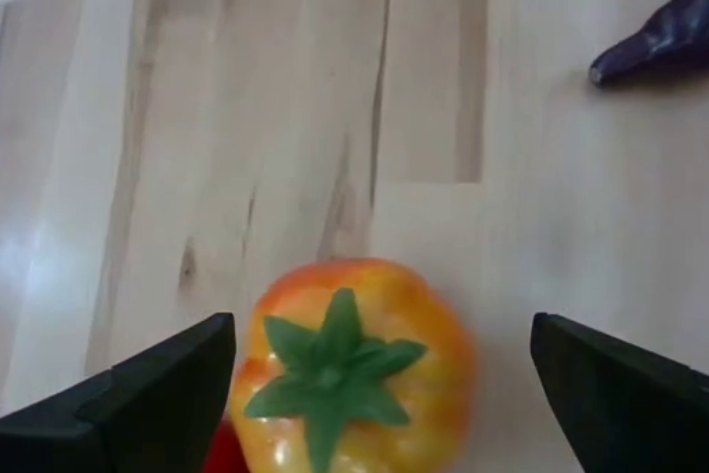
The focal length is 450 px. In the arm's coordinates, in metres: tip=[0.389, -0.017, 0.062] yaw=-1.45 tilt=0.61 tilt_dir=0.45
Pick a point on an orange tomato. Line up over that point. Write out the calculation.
Orange tomato: pixel (350, 374)
Where the gripper would land: (392, 333)
Error right in the picture ≈ -0.010 m
Error up in the picture ≈ -0.011 m
Picture right, in the arm's axes = (cos(yaw), sin(yaw)) = (cos(-1.45), sin(-1.45)) = (0.121, -0.993)
Picture up, in the arm's axes = (-sin(yaw), cos(yaw)) = (0.993, 0.121)
Move = error right · picture right + error up · picture up = -0.010 · (0.121, -0.993) + (-0.011) · (0.993, 0.121) = (-0.012, 0.009) m
Target = tip + move = (0.389, -0.017) + (-0.012, 0.009) = (0.377, -0.008) m
Distance to move = √((-0.012)² + 0.009²) = 0.015 m
Lined up already (within 0.02 m)? 0.015 < 0.02, so yes
